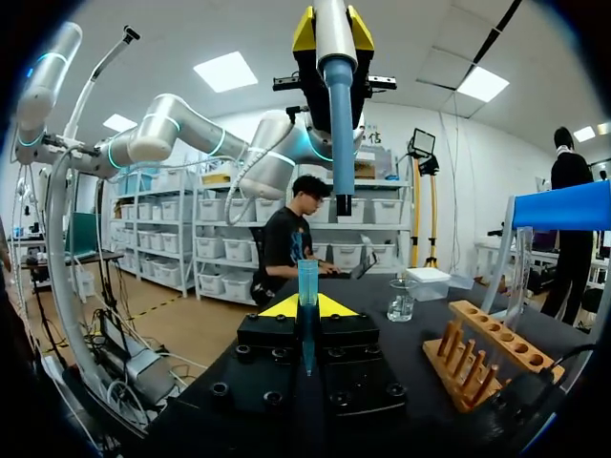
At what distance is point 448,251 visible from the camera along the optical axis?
213.9 centimetres

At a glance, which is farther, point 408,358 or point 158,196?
point 158,196

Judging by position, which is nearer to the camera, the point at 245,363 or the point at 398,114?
the point at 245,363

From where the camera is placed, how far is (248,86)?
202.8 centimetres

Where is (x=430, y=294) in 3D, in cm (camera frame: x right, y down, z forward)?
(32.7, 19.3, 45.0)

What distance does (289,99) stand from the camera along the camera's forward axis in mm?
2375

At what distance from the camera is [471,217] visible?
2.116 m

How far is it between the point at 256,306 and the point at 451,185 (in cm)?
286.3

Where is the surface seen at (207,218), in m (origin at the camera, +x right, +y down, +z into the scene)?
(-1.112, -0.054, 2.010)

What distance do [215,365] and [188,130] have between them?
1.860 feet

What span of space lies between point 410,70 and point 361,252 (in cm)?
206.8

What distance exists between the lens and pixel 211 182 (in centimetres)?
212.2

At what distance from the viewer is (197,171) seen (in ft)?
6.862

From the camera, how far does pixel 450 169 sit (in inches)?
85.02

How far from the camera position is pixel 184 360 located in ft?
3.120

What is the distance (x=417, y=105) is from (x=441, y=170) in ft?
3.226

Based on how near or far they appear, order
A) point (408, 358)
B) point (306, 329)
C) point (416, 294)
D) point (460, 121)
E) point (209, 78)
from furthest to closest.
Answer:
1. point (460, 121)
2. point (209, 78)
3. point (416, 294)
4. point (408, 358)
5. point (306, 329)
